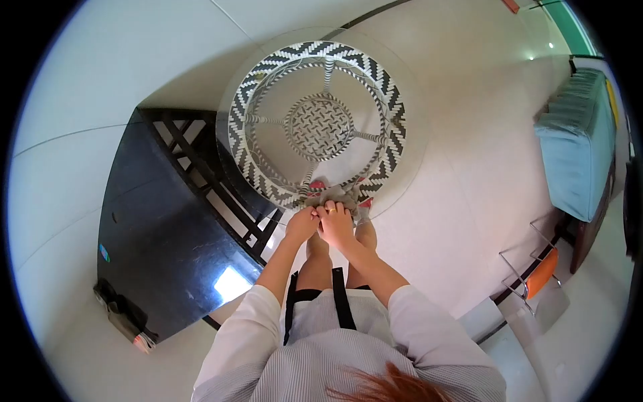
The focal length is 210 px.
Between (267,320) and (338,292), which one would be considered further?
(338,292)

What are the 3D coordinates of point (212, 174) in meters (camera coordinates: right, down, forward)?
(-0.319, -0.098, 0.515)

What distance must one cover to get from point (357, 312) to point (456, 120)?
3.739 feet

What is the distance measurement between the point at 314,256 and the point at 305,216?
28.2cm

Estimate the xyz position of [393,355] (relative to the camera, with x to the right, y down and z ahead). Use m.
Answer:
(0.094, 0.205, 0.225)

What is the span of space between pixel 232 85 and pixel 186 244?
0.450m

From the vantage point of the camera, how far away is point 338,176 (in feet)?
3.640

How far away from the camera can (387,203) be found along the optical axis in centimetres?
110.5

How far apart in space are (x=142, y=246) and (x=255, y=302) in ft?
1.849

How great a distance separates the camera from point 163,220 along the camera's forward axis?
447 millimetres

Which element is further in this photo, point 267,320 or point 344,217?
point 344,217

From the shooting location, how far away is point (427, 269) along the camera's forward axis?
135.1cm

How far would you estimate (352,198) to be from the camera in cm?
54.2

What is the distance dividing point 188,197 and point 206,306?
15.40 inches

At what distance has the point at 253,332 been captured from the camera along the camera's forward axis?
26.3cm

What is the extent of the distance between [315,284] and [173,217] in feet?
1.442

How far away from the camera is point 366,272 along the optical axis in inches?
15.84

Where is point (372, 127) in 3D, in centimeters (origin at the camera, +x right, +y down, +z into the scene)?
(22.8, -40.0, 93.1)

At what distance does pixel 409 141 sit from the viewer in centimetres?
102.5

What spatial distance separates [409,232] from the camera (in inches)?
47.84
